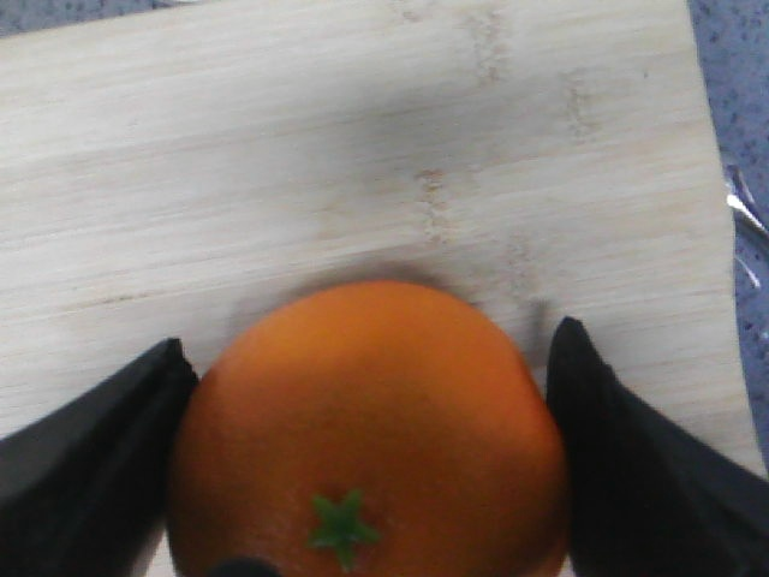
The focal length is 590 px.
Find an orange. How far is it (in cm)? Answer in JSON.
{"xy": [377, 393], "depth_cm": 9.1}
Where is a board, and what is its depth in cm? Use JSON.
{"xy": [218, 161], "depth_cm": 14.7}
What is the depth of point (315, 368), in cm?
9.5
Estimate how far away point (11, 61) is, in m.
0.151
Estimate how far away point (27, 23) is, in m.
0.169
